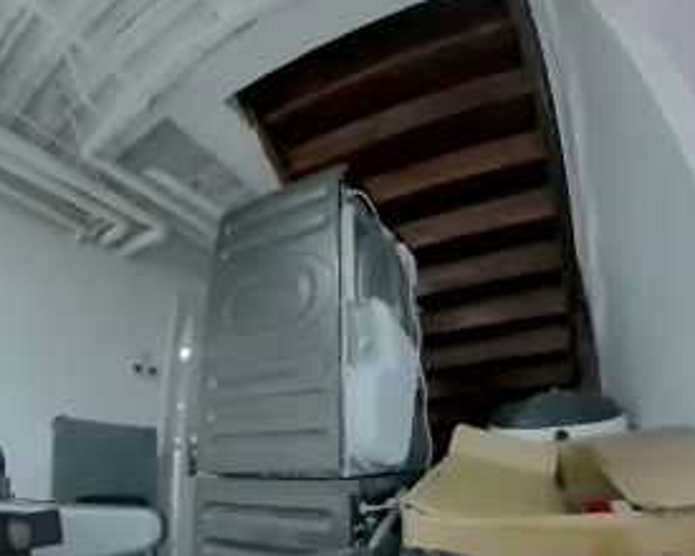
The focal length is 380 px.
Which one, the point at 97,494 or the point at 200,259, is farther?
the point at 200,259

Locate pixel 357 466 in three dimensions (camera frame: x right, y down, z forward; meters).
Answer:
(0.016, 0.414, 0.776)

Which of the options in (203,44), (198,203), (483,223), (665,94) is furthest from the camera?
(198,203)

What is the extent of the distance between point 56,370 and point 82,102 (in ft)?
4.538

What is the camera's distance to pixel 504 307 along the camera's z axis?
1971 mm

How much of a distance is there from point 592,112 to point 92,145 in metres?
2.094

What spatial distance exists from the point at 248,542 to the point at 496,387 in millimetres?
1800

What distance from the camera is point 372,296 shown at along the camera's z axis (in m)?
1.052

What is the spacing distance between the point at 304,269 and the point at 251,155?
1.087 metres

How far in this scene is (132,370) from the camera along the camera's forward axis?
221.9 centimetres

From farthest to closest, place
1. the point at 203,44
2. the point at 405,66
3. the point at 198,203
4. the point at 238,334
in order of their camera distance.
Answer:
the point at 198,203
the point at 405,66
the point at 203,44
the point at 238,334

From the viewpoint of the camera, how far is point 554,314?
1.846 metres

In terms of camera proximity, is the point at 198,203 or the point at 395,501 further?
the point at 198,203

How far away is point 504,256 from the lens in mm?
1861

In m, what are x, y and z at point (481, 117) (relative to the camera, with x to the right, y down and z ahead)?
(0.548, -0.699, 1.551)

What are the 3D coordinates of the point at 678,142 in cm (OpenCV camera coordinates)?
(65.6, -31.2, 61.5)

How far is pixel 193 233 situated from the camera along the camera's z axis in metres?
2.306

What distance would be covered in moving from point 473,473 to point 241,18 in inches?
63.23

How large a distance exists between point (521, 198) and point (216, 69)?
1419 millimetres

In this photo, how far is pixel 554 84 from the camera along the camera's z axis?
5.073 feet

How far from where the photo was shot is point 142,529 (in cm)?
17.9

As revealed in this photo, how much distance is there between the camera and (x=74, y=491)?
152.1 cm
